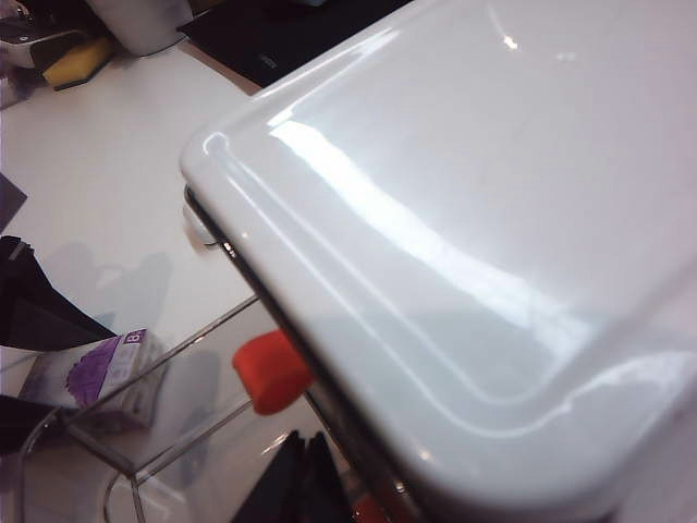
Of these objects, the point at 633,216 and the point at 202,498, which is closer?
the point at 633,216

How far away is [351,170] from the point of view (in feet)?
0.366

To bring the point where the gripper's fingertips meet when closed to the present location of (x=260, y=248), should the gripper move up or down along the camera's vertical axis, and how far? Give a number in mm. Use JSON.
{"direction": "up", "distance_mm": 39}

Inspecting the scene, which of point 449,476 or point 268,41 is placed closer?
point 449,476

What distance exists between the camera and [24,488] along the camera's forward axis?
274 mm

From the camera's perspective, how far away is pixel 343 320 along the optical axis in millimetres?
82

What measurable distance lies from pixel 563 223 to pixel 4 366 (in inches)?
15.67

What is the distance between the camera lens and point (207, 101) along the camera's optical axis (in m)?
0.577

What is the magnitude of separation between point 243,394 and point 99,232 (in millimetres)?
255

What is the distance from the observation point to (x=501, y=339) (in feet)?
0.241

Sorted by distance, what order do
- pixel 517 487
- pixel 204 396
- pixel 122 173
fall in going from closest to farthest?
pixel 517 487 < pixel 204 396 < pixel 122 173

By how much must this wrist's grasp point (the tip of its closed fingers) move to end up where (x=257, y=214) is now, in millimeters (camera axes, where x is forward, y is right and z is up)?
(13, -13, 47)

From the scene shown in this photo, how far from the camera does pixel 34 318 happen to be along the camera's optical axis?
0.941ft

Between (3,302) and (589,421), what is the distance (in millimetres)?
309

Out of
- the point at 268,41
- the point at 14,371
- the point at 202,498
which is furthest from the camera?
the point at 268,41

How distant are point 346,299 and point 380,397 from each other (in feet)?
0.065

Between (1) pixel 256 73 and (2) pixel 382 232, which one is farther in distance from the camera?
(1) pixel 256 73

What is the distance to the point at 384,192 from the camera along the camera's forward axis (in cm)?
10.4

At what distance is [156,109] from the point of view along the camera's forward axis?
60.7 centimetres

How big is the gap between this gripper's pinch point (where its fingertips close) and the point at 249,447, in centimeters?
17.4

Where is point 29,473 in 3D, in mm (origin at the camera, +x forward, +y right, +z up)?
(281, -184, -121)

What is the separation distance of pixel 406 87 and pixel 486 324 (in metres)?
0.077

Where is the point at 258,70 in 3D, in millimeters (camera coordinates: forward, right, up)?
(542, -105, 206)

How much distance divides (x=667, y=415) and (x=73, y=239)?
48.7cm

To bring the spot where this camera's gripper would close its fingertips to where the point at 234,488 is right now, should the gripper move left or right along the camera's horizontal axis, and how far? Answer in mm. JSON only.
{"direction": "left", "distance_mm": 49}

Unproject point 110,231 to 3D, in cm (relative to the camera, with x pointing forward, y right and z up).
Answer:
(44.0, -21.6, 2.5)

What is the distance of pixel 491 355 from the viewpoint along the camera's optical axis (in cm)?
7.2
